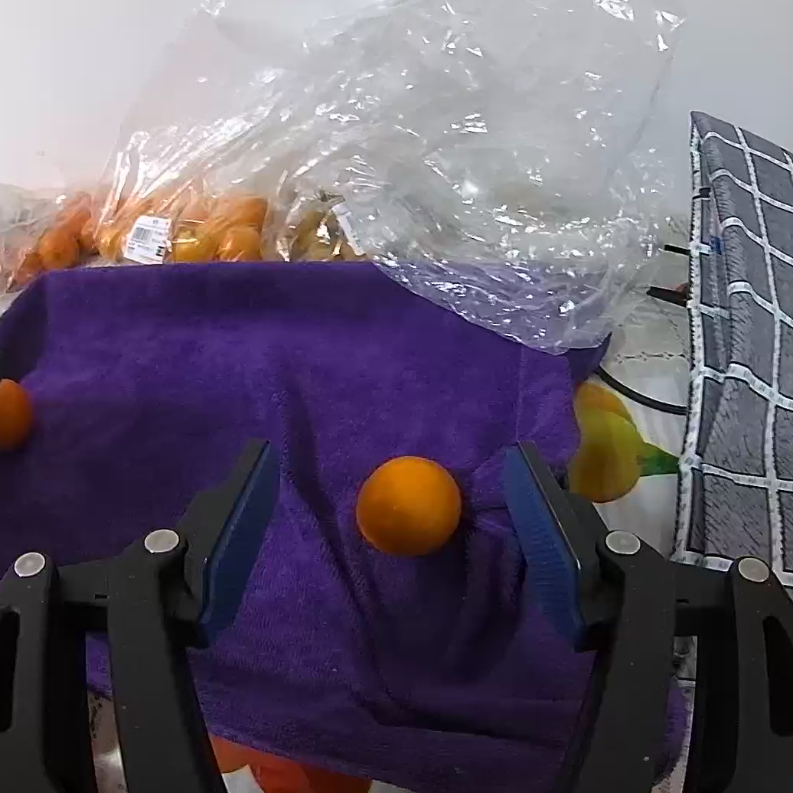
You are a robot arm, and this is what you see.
Sweeping a sheet leftward across the whole view, which ends up covered first: the small orange at (410,504) or the yellow-green fruit at (605,469)? Format: JSON
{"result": "the yellow-green fruit"}
If the camera turned toward the yellow-green fruit at (605,469) and badly overshot, from which edge of the view would the yellow-green fruit at (605,469) leave, right or left? Format: JSON
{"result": "left"}
